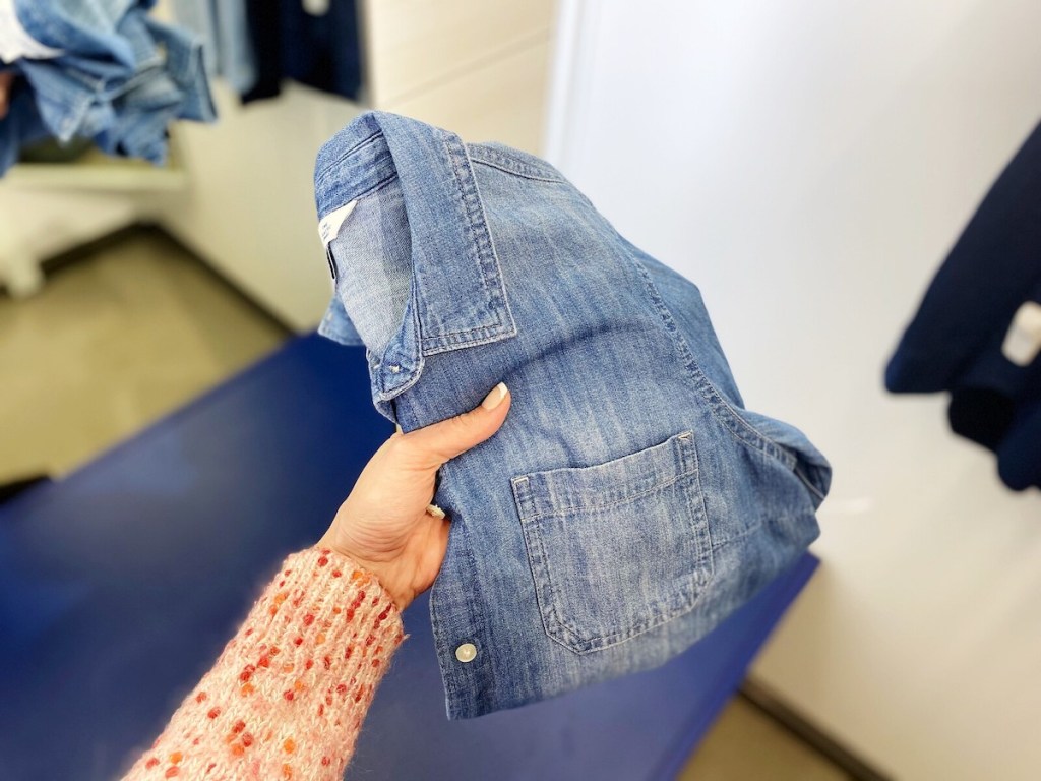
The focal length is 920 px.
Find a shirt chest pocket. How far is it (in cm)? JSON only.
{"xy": [616, 544], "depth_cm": 55.9}
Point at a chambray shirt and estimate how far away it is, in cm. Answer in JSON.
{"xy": [580, 428], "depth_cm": 54.1}
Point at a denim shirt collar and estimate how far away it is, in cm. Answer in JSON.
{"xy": [435, 241], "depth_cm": 49.1}
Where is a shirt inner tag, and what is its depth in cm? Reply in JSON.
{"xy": [332, 233], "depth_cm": 50.9}
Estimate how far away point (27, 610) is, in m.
0.775
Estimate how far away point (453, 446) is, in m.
0.516
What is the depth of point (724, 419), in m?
0.593
